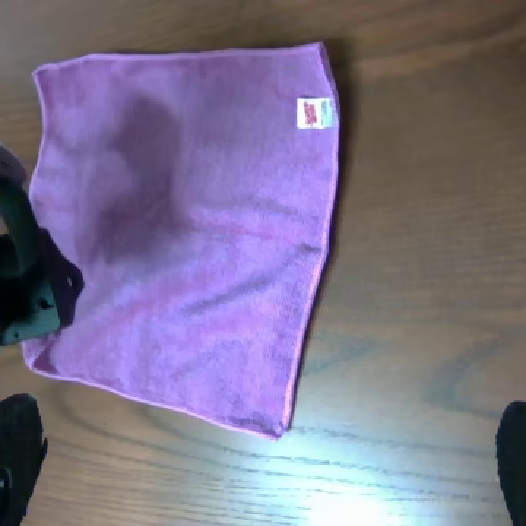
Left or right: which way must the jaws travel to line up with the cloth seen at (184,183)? left
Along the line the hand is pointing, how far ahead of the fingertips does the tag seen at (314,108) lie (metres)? 0.289 metres
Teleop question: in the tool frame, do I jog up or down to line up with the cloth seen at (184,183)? down
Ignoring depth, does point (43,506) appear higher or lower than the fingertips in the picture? lower
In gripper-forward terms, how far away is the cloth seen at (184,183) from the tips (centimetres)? 30.9 centimetres
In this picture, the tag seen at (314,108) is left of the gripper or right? right
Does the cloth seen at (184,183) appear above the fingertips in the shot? yes
